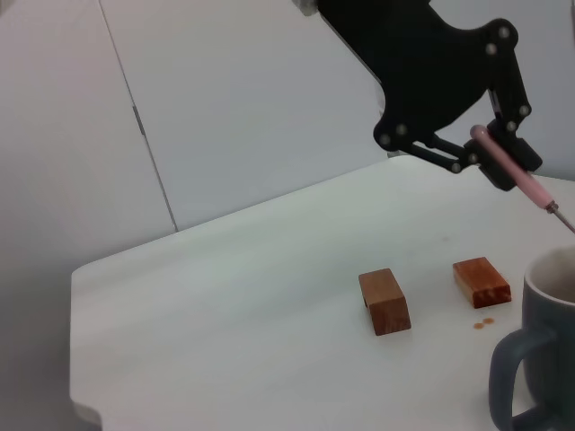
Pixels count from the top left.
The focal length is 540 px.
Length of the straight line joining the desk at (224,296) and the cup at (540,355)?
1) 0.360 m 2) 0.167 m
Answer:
1
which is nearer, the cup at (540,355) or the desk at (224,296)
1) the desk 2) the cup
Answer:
2
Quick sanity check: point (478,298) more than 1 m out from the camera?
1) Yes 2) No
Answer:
2
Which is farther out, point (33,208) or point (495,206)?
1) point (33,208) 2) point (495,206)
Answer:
1
